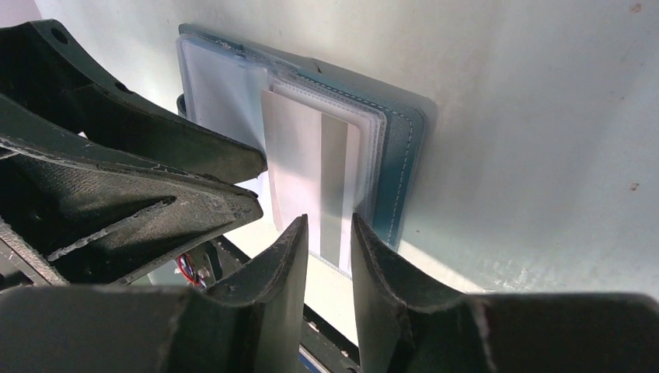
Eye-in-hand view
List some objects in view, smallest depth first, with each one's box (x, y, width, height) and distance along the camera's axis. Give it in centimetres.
white card: [261, 90, 99, 186], 15.1 cm
blue card wallet: [177, 24, 250, 226], 17.4 cm

